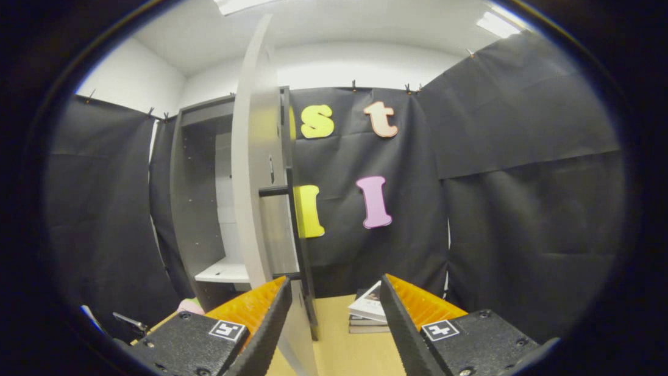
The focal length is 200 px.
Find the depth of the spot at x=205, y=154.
Looks like 63.9 centimetres.

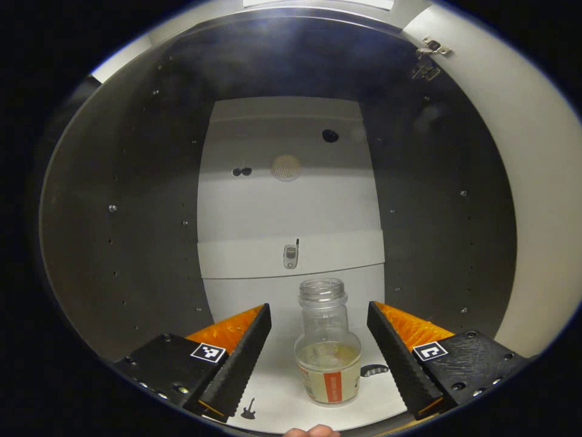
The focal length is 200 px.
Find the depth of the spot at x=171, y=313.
Looks like 18.8 centimetres.

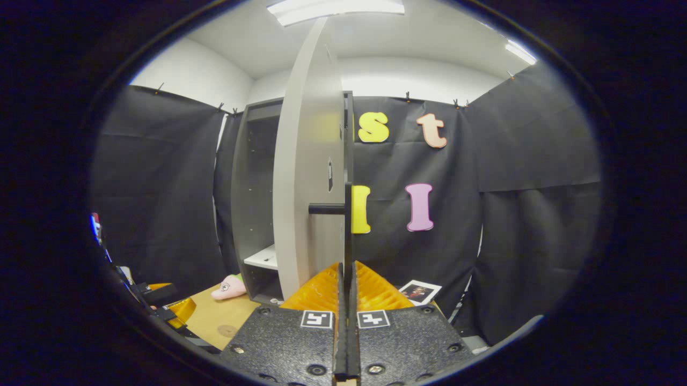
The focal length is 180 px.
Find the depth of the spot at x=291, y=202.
Looks like 10.3 centimetres.

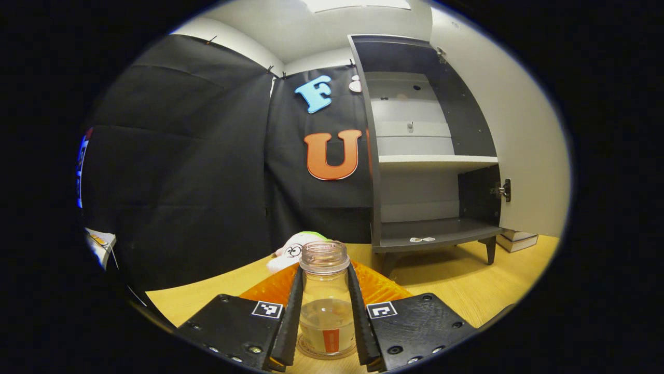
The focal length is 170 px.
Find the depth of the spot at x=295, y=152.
Looks like 85.4 centimetres.

